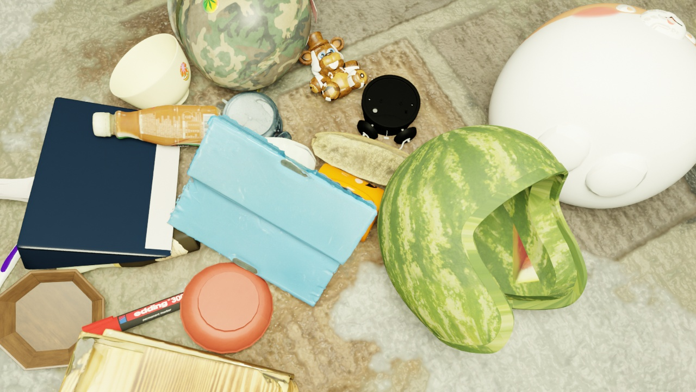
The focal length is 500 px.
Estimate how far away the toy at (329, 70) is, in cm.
77.3
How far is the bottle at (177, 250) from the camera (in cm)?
67.7
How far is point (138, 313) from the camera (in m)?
0.643
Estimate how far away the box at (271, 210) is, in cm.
63.5
